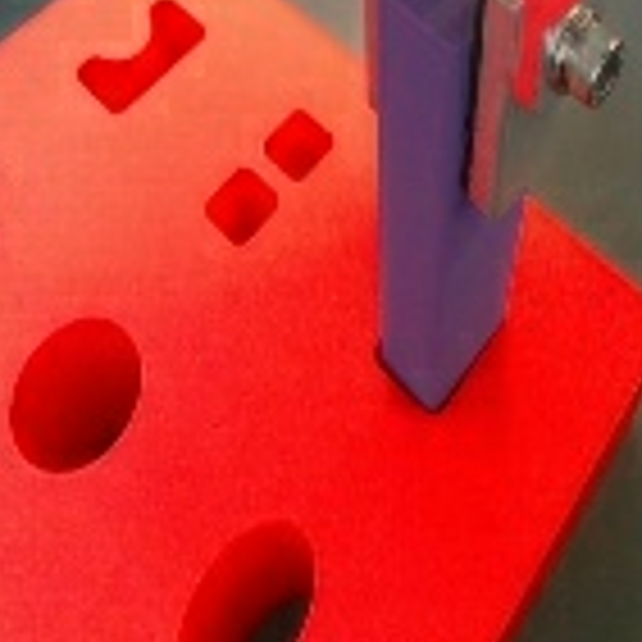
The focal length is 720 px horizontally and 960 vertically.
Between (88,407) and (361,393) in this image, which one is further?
(88,407)

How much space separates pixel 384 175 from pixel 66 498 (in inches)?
4.14

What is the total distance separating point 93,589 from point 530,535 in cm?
10.7

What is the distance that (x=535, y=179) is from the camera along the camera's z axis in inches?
10.96

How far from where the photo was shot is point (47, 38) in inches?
10.43

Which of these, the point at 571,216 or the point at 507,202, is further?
the point at 571,216

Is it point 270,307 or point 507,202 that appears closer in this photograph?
point 507,202

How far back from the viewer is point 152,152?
238 mm

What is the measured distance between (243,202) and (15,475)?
0.089 m

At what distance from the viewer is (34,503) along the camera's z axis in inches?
7.58

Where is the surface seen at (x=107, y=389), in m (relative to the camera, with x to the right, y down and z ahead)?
(-0.065, 0.015, 0.229)

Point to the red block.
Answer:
[116, 407]

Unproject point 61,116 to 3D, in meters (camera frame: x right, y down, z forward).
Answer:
(-0.086, -0.052, 0.249)

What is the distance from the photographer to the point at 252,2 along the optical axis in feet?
0.862

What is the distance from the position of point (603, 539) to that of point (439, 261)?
0.370 feet

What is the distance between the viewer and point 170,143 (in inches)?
9.39

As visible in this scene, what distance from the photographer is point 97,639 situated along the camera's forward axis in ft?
0.580

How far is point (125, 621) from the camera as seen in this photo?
17.8 centimetres
